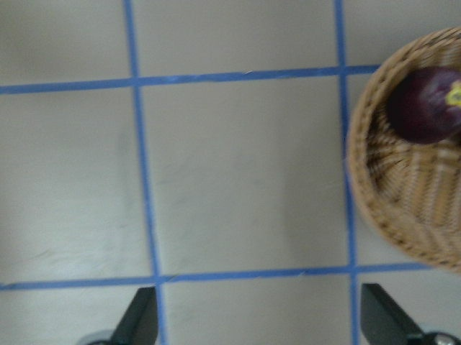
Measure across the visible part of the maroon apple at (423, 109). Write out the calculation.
Actual span ≈ 7.7 cm
Edge pixels: (423, 68), (423, 144)
Apparent span = 144 − 68 = 76 px
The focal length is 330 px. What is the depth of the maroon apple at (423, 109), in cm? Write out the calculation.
Depth = focal length × actual span ÷ apparent span = 330 × 7.7 ÷ 76 = 33.4 cm
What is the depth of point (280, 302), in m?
0.41
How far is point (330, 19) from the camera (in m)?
0.37
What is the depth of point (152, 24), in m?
0.37
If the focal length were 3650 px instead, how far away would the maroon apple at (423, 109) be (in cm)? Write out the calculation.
Depth = focal length × actual span ÷ apparent span = 3650 × 7.7 ÷ 76 = 369.8 cm
